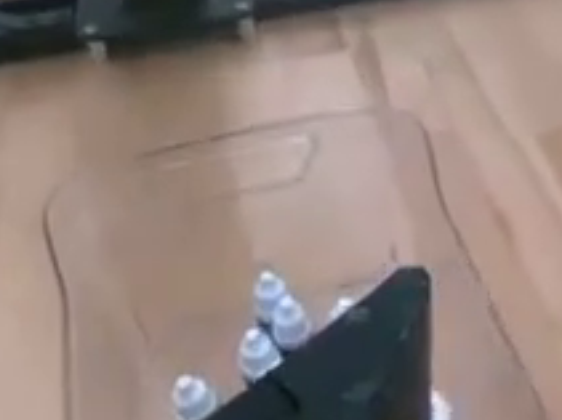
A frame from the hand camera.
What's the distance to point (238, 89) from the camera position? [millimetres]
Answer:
About 623 mm.
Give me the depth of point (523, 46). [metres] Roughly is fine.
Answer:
The depth is 0.62 m.
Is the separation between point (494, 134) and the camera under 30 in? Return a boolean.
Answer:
true
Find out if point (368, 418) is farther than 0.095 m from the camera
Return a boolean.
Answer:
false
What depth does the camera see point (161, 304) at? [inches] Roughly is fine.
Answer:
That's 19 in.
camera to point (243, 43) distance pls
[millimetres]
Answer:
Maybe 664 mm.
